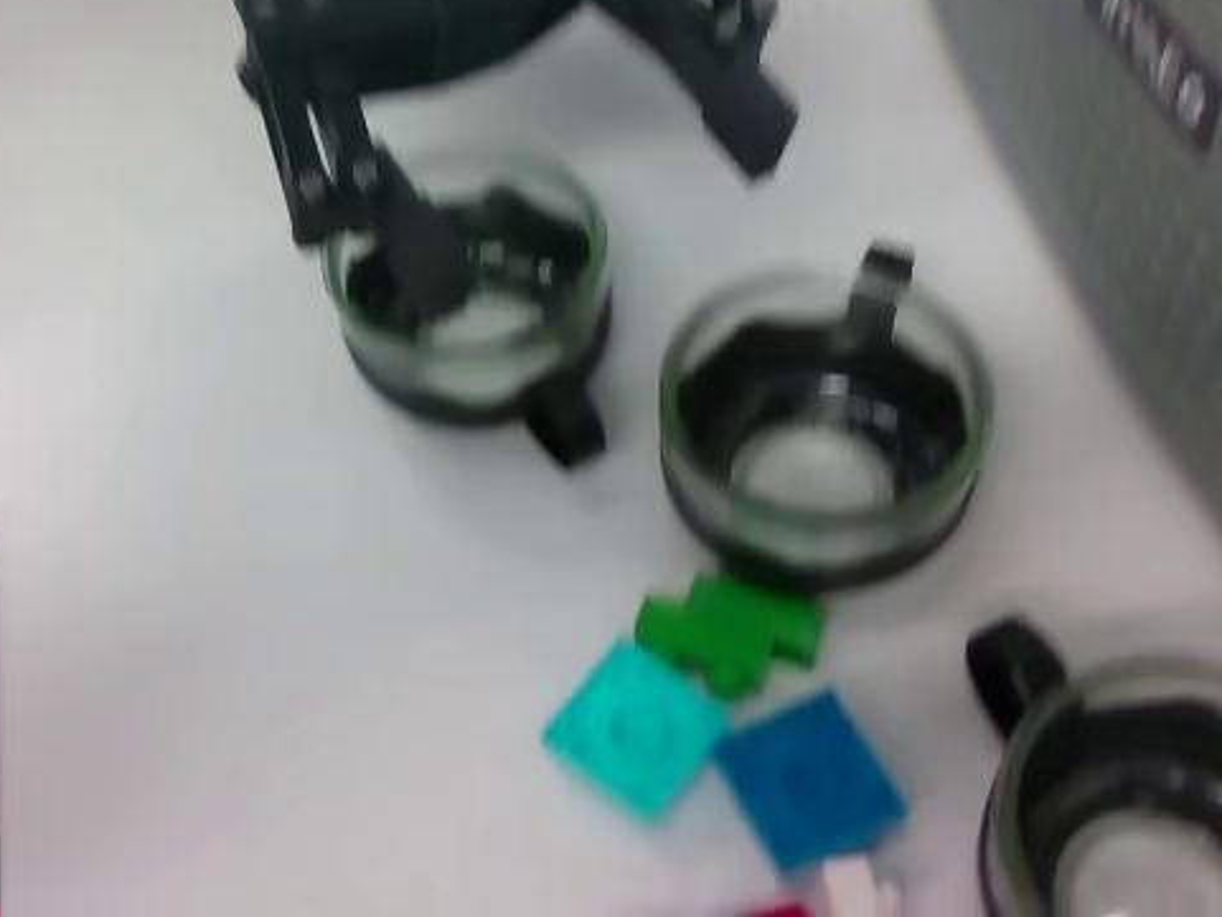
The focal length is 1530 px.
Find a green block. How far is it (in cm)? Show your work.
Pixel: (796, 623)
Opposite edges: (689, 594), (821, 638)
Size in pixels = sqrt((821 - 689)^2 + (638 - 594)^2) = 139 px
True size ≈ 3.1 cm
Distance from the camera = focal length * true size / size in pixels = 1530 * 3.1 / 139 = 34.1 cm
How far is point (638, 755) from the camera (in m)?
0.341
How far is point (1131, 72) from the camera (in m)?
0.342
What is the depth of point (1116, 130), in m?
0.356
